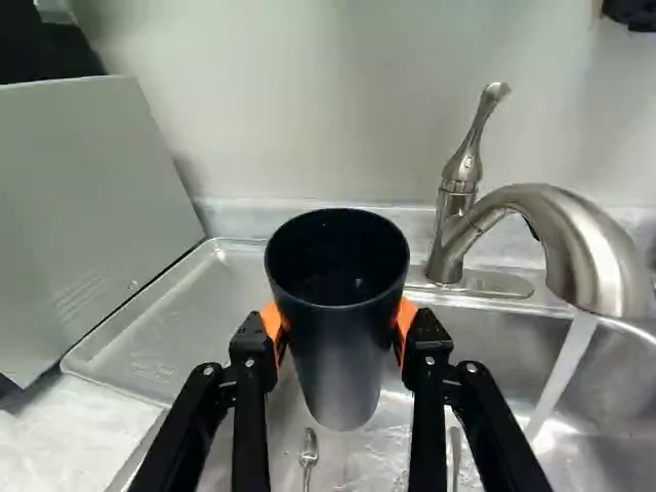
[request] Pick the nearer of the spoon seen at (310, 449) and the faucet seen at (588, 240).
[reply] faucet
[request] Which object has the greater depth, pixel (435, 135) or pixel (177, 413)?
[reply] pixel (435, 135)
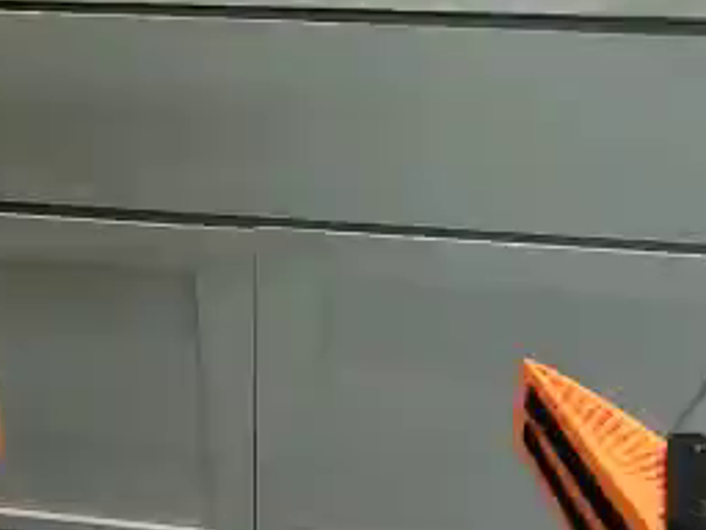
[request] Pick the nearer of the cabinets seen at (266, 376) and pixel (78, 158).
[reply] pixel (78, 158)
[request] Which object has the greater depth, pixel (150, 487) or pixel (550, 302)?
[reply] pixel (150, 487)
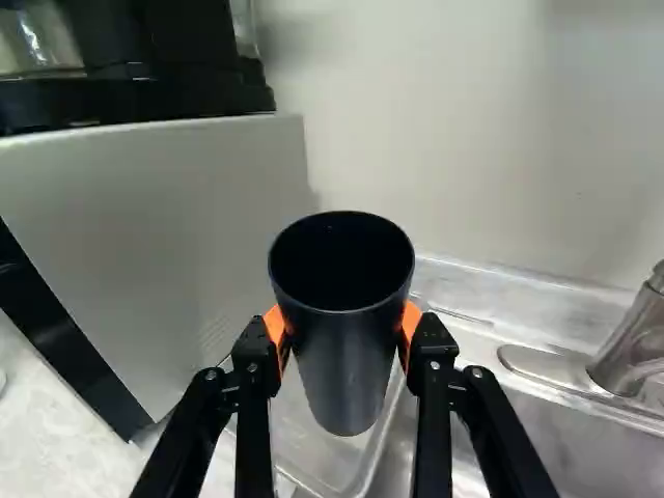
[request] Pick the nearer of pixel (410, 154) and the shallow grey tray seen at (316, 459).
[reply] shallow grey tray seen at (316, 459)
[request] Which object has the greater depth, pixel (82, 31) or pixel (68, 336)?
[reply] pixel (82, 31)
